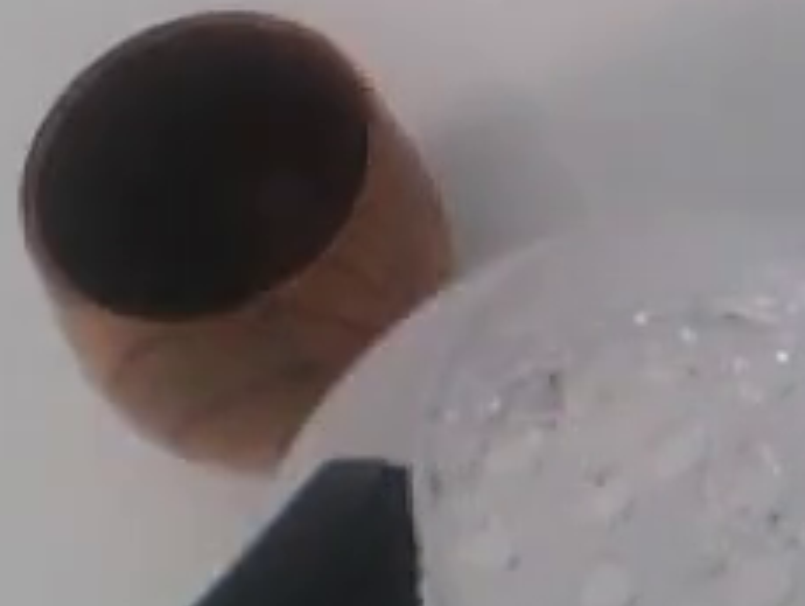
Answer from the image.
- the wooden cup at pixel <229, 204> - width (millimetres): 72
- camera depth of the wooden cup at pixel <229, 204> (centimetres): 34.8
